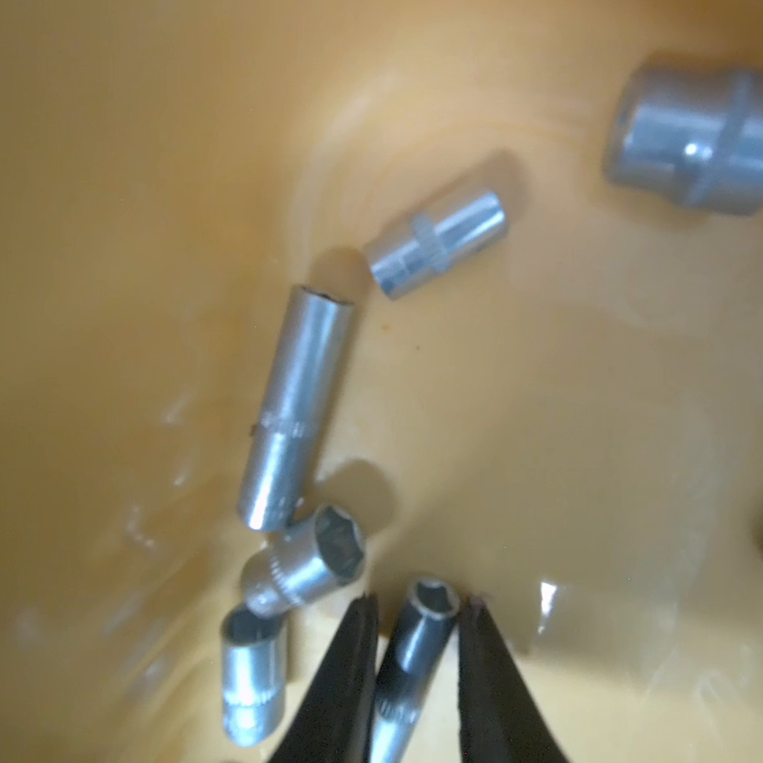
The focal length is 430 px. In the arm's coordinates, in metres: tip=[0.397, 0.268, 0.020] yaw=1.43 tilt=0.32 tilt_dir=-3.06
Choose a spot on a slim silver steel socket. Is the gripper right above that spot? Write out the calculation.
Slim silver steel socket: pixel (416, 653)
Spot straight below the gripper: (417, 620)
Offset right in the picture ~ 0.000 m
Offset up in the picture ~ -0.003 m
Picture right, in the arm's axes = (cos(yaw), sin(yaw)) = (cos(1.43), sin(1.43)) = (0.140, 0.990)
Picture up, in the arm's axes = (-sin(yaw), cos(yaw)) = (-0.990, 0.140)
Move = offset right * picture right + offset up * picture up = 0.000 * (0.140, 0.990) + (-0.003) * (-0.990, 0.140) = (0.003, 0.000) m
New position = tip + move = (0.397, 0.268) + (0.003, 0.000) = (0.400, 0.268) m
Distance to move = sqrt(0.003**2 + 0.000**2) = 0.003 m
Lined up (within 0.02 m)? 0.003 < 0.02, so yes
